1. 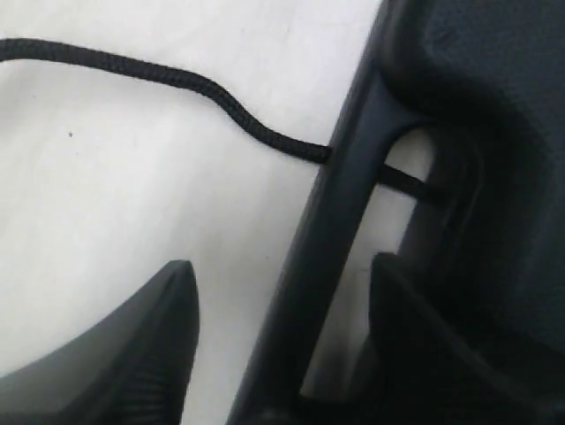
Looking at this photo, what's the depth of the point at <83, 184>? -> 163 millimeters
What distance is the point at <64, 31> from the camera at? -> 161 millimeters
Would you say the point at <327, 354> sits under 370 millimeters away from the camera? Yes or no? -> Yes
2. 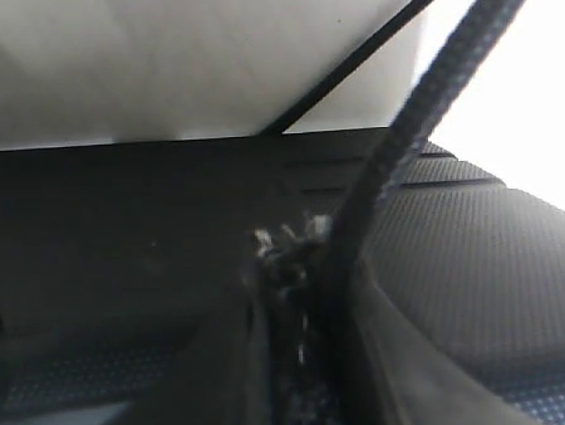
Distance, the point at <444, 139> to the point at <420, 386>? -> 266 millimeters
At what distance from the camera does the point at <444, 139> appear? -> 327 millimeters
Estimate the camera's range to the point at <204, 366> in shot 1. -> 162 millimeters
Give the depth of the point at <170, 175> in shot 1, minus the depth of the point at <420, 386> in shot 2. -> 83 millimeters
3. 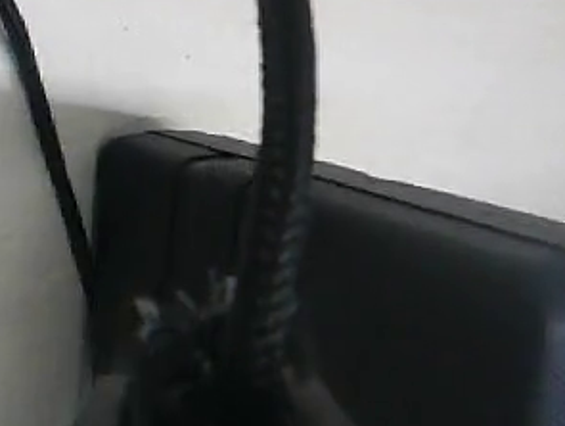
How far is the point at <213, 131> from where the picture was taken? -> 404 millimeters
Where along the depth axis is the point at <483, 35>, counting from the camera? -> 606 millimeters
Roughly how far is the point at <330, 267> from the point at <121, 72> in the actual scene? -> 132 millimeters
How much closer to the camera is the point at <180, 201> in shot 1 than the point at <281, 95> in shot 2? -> 114 millimeters
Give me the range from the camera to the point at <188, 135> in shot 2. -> 284 millimeters
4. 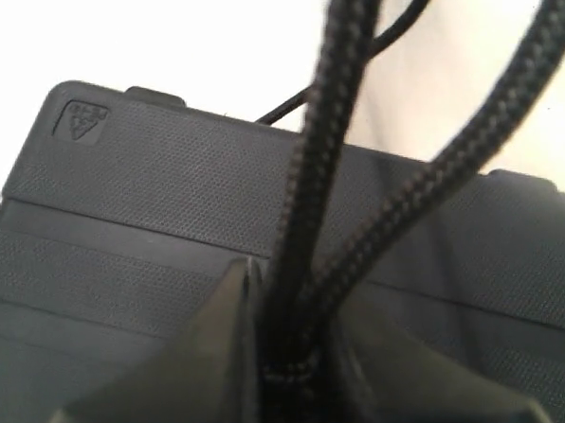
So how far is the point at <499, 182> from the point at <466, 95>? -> 94 millimeters
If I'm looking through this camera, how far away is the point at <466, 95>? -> 282 millimeters
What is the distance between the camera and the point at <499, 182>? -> 208 millimeters
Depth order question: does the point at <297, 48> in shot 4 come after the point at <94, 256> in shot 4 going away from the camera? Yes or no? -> Yes
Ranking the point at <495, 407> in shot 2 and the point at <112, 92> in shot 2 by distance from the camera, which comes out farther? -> The point at <112, 92> in shot 2
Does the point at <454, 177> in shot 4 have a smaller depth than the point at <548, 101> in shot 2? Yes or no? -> Yes
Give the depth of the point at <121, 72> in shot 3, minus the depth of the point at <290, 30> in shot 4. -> 54 millimeters
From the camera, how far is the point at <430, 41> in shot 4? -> 294 millimeters
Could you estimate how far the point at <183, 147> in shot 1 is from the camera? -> 161 millimeters
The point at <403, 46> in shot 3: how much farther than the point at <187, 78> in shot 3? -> 142 millimeters
